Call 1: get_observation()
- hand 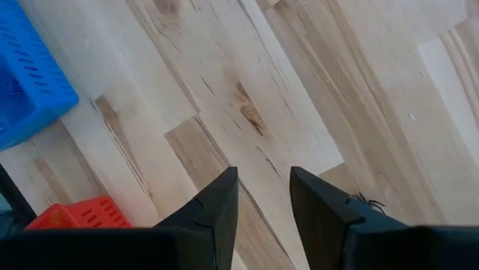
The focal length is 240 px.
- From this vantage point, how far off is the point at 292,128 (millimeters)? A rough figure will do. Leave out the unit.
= 213
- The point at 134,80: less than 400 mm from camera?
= yep
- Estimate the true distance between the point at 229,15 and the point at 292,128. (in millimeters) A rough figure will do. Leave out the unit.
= 110
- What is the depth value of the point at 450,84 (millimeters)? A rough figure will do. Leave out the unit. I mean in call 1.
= 189
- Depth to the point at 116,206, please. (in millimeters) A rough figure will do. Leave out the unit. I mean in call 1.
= 250
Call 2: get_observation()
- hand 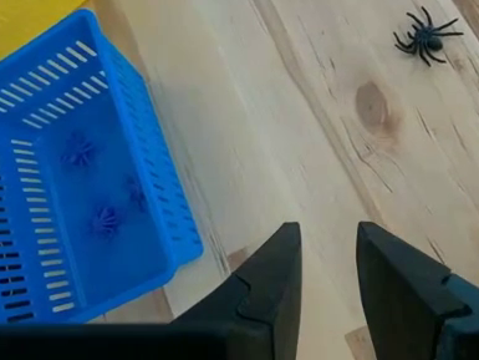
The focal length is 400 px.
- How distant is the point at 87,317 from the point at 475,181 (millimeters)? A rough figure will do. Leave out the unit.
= 197
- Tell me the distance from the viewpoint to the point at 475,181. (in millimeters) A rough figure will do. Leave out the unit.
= 188
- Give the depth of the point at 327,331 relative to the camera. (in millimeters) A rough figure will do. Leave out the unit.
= 207
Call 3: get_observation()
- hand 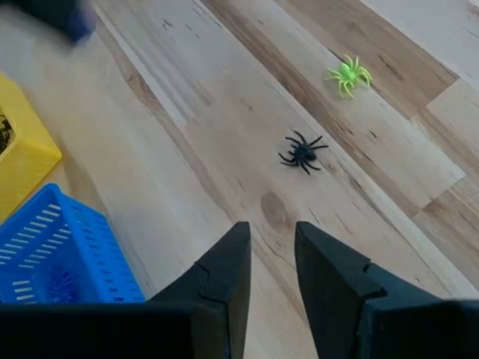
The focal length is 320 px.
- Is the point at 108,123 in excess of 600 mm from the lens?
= nope
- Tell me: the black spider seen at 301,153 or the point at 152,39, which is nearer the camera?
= black spider seen at 301,153
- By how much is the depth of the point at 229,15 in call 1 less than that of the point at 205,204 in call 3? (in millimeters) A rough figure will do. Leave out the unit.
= 50
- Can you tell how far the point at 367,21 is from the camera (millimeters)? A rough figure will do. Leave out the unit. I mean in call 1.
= 190
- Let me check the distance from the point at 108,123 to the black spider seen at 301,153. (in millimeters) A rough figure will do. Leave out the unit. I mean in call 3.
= 188
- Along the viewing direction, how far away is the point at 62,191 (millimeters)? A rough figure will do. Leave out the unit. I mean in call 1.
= 259
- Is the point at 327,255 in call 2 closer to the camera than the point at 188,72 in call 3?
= yep
